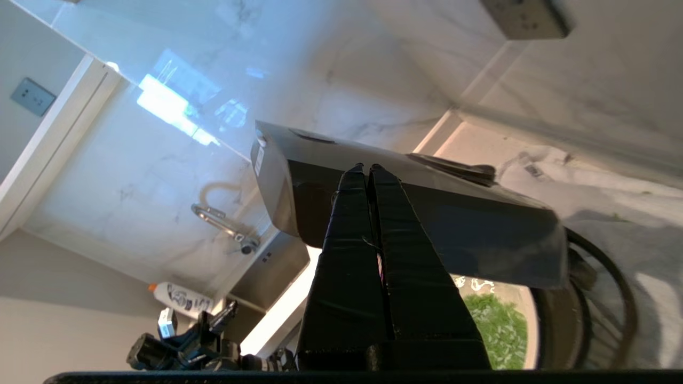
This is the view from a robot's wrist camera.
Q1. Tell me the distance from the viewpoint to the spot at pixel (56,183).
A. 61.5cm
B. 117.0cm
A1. B. 117.0cm

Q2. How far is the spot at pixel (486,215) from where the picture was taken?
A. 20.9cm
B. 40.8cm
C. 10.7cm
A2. A. 20.9cm

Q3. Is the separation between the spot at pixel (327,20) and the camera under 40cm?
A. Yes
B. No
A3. B. No

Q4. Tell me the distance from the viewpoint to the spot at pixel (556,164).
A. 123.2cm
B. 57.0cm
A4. B. 57.0cm

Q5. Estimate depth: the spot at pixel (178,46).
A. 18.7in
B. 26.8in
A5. B. 26.8in

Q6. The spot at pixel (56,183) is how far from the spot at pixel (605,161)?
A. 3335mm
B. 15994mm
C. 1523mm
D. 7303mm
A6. C. 1523mm

